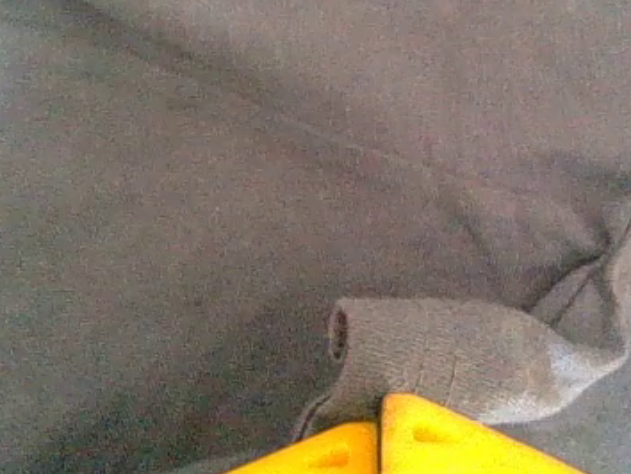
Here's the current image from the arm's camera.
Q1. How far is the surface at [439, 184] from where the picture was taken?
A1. 5.7 inches

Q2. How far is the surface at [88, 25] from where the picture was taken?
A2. 5.3 inches

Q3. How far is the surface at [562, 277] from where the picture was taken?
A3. 5.9 inches

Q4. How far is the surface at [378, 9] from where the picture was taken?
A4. 5.5 inches

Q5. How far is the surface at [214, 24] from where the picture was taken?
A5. 5.4 inches

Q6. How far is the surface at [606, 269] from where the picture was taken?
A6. 5.6 inches

